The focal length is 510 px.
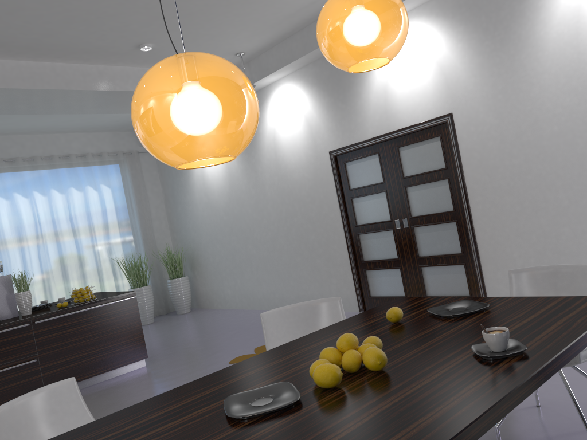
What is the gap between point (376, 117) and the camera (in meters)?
5.78

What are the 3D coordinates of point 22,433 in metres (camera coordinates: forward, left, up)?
(2.06, 1.10, -0.86)

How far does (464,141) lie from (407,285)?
1759 mm

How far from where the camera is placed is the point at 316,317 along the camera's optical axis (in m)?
3.10

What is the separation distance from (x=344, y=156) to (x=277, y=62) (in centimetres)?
147

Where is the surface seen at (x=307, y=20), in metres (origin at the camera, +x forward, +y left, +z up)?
(5.79, -0.16, 2.27)

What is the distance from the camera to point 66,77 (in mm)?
5662

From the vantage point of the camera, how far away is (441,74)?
201 inches

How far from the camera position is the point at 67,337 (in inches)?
203

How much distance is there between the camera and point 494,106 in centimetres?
475

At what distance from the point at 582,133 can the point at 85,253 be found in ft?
24.9

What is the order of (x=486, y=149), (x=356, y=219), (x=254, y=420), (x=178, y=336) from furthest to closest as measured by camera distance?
(x=178, y=336) > (x=356, y=219) > (x=486, y=149) > (x=254, y=420)

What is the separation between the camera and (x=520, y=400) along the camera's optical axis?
4.37 feet

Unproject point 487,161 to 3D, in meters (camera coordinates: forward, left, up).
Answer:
(4.87, -1.86, 0.56)

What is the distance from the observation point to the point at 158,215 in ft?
32.0

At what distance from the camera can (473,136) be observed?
4.94 metres

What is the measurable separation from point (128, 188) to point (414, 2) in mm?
6212

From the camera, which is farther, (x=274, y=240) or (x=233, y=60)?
(x=274, y=240)

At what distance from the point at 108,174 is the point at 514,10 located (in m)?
7.08

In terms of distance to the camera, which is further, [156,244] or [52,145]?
[156,244]

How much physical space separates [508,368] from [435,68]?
4.24 meters

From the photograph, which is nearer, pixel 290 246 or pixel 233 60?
pixel 233 60

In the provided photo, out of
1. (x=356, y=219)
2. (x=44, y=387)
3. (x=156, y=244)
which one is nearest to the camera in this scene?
(x=44, y=387)
